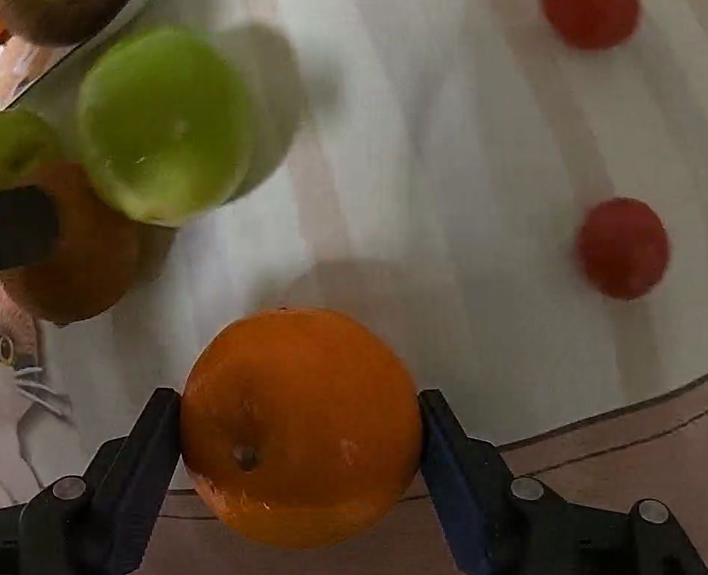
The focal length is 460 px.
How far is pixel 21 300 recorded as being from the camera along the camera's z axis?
12.2 centimetres

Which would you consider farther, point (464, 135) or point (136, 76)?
point (464, 135)

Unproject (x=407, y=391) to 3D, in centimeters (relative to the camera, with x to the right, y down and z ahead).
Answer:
(1.3, 2.4, 10.3)

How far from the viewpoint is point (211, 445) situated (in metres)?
0.09

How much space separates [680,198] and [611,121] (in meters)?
0.03

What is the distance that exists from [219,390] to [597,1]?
14.5cm

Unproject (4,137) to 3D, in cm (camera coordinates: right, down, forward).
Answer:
(-12.9, -5.7, 12.9)

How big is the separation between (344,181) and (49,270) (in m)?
0.10

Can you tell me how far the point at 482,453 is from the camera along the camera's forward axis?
0.288 feet

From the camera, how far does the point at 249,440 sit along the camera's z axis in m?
0.09

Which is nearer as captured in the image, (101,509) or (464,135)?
(101,509)

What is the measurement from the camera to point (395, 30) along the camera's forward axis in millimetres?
138

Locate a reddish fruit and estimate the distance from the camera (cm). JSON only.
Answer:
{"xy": [77, 251], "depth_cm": 12.0}

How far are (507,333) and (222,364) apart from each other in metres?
0.08

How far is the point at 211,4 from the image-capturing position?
15.6 centimetres

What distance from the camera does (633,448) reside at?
116 millimetres

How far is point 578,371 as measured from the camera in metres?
0.12

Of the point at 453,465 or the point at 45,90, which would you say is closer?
the point at 453,465
